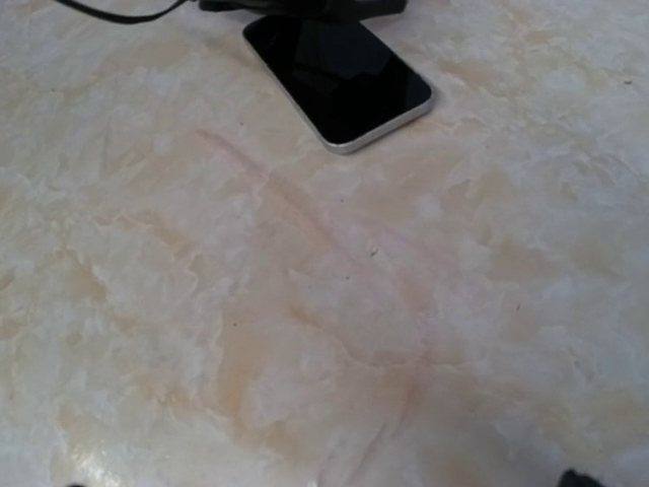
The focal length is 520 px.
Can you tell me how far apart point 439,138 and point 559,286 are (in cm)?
10.5

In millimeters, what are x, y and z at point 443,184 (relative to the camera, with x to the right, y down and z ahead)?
(65, -31, 266)

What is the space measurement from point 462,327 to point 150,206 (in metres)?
0.190

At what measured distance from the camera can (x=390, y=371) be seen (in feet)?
0.739

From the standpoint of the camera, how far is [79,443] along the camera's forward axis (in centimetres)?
23.5

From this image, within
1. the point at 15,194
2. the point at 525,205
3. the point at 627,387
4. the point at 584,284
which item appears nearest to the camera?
the point at 627,387

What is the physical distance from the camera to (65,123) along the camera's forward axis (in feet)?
1.169

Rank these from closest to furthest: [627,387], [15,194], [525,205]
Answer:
[627,387] → [525,205] → [15,194]

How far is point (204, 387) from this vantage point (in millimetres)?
238

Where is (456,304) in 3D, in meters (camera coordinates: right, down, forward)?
(0.063, 0.028, 0.234)

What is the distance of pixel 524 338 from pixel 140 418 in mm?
184

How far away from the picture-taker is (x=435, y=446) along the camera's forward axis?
0.675ft

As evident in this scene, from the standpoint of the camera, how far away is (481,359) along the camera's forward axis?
219 mm

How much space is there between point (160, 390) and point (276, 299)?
0.072m

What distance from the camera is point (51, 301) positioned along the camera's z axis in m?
0.280

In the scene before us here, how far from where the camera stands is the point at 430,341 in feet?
0.748

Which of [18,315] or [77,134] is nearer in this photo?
[18,315]

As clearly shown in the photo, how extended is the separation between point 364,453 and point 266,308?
0.084 meters

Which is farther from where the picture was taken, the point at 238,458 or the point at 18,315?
the point at 18,315

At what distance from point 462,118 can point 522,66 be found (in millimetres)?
58

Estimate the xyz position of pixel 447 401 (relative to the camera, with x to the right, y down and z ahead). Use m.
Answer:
(0.055, 0.068, 0.214)

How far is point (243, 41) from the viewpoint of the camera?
35.8 centimetres

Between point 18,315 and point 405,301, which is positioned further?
point 18,315
